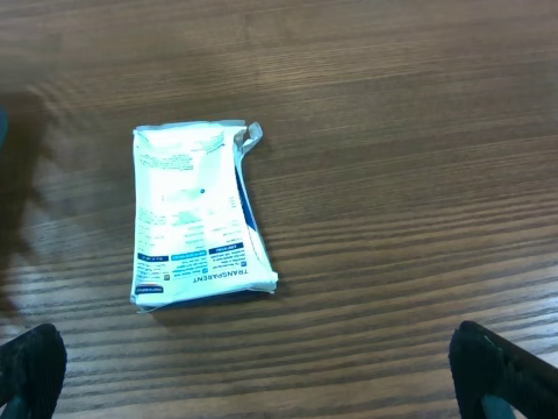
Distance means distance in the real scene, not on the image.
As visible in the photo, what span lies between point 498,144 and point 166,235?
0.801 ft

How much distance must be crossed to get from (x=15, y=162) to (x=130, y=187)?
88 millimetres

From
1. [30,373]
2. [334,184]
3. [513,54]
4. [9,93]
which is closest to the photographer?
[30,373]

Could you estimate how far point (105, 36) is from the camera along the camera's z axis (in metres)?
0.327

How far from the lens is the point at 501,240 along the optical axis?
9.60 inches

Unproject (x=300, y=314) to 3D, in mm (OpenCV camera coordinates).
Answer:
(12, 59, 214)

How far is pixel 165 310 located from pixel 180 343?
2.1cm

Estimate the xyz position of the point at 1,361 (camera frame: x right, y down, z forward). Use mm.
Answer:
(-54, 30, 70)

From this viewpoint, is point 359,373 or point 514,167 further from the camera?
point 514,167

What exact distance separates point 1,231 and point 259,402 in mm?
190

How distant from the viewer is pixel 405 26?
1.148 feet

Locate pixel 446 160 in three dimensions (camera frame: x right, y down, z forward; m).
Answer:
(0.119, -0.035, 0.274)

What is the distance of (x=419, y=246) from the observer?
0.784 ft

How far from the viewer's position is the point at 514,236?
24.6cm

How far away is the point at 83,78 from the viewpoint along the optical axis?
29.9 cm

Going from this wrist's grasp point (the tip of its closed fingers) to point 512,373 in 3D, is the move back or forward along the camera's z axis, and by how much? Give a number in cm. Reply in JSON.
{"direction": "back", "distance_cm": 2.1}

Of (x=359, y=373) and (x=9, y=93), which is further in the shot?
(x=9, y=93)

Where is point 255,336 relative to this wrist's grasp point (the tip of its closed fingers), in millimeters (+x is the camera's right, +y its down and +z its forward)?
(-8, 36, 111)

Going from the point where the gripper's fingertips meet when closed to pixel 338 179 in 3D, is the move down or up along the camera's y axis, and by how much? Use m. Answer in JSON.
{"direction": "up", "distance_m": 0.054}

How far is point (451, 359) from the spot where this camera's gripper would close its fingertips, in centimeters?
4.9

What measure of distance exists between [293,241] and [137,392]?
120 millimetres

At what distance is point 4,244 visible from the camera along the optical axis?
0.737 feet

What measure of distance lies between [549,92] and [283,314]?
11.20 inches

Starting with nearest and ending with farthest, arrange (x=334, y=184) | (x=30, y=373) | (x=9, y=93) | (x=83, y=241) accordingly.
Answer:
(x=30, y=373)
(x=83, y=241)
(x=334, y=184)
(x=9, y=93)

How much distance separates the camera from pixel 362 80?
12.25 inches

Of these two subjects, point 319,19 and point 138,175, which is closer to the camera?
point 138,175

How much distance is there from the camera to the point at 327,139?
0.279 meters
